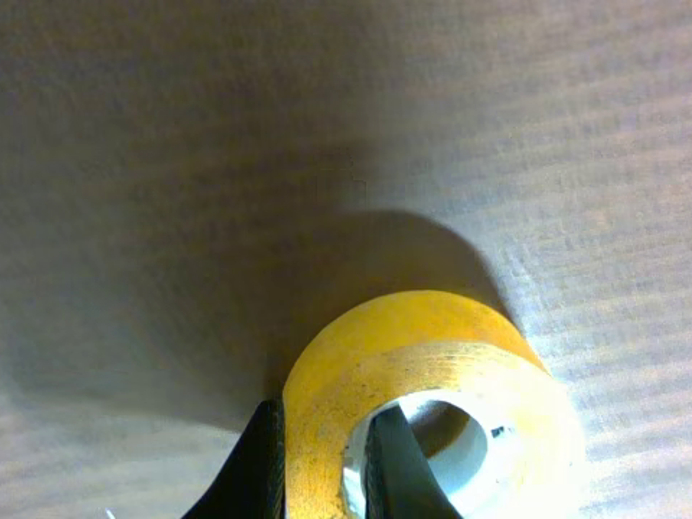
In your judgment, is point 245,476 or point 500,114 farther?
point 500,114

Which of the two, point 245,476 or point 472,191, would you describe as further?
point 472,191

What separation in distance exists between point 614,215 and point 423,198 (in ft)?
0.127

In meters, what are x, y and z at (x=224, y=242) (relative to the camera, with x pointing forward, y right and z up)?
(0.084, -0.022, 0.003)

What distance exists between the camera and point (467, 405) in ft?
0.271

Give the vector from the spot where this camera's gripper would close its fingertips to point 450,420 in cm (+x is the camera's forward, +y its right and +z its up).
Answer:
(0.3, 2.9, 0.1)

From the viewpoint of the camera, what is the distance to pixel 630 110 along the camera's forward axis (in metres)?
0.086

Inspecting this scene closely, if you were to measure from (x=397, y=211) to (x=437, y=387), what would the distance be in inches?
1.24

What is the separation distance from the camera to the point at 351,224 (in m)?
0.086

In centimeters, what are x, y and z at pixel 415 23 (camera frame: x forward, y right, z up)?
(7.6, 1.1, 3.8)

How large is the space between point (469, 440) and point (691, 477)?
0.070 meters

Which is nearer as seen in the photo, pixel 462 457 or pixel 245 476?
pixel 245 476

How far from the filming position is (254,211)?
0.271 feet

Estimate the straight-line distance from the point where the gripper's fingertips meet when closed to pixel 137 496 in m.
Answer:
0.044

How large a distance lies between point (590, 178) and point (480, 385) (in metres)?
0.044

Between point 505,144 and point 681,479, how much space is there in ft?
0.334

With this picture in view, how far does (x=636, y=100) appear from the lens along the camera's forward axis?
86mm

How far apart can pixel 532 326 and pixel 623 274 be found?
21mm

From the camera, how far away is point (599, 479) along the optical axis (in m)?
0.119

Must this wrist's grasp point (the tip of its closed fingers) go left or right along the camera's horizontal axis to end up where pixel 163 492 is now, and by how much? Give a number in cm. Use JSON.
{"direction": "left", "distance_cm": 3.4}

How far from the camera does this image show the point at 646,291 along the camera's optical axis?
101 millimetres

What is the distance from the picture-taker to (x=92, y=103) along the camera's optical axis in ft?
0.238

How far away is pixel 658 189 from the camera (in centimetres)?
9.3

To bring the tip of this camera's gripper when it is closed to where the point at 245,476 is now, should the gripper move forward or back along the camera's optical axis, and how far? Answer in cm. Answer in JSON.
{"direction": "back", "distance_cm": 3.2}

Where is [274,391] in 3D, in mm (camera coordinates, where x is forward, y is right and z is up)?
(96, -15, -27)
